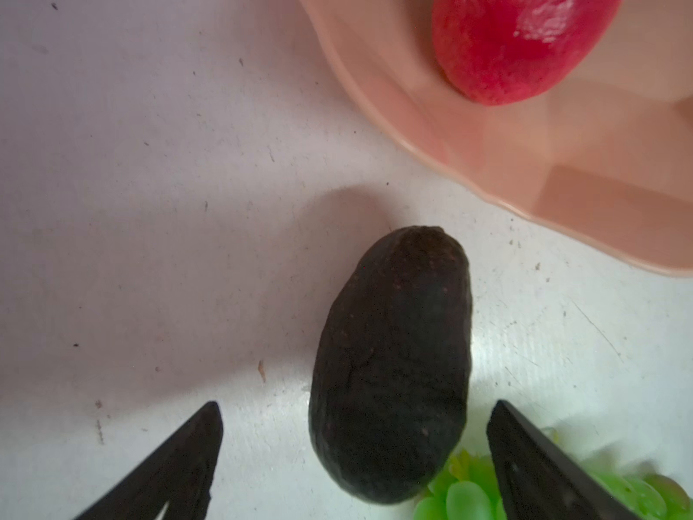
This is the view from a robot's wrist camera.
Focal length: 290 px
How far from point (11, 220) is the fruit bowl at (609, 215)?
216mm or so.
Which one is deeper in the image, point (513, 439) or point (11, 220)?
Point (11, 220).
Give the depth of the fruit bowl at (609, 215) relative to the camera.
Depth: 94mm.
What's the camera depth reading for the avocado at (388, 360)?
89mm or so.
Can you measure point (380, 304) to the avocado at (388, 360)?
Best guess: 16mm.
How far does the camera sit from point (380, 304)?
Maybe 93mm.
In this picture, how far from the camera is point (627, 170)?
Point (627, 170) sits about 112mm away.
